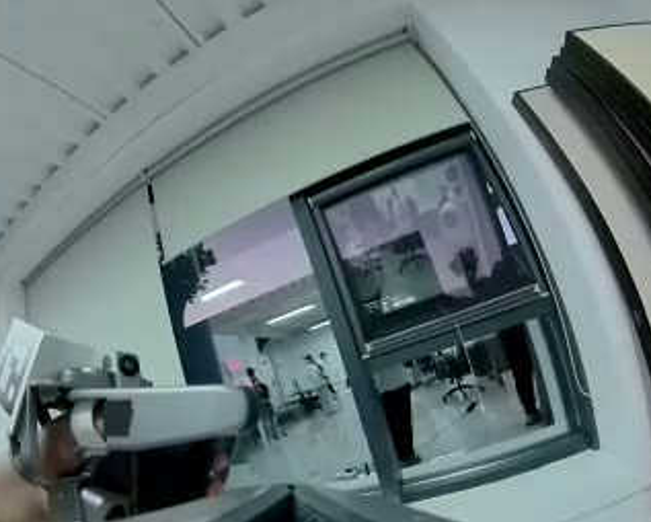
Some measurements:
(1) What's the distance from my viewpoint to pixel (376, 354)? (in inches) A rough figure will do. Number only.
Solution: 50
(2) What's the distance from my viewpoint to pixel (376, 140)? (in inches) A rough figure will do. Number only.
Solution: 57
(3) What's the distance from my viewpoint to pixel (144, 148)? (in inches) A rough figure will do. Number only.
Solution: 66
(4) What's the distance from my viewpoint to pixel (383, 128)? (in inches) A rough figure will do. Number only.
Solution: 58
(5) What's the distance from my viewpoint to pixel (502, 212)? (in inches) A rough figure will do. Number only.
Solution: 52
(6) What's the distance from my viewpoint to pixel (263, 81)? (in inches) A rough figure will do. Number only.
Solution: 64
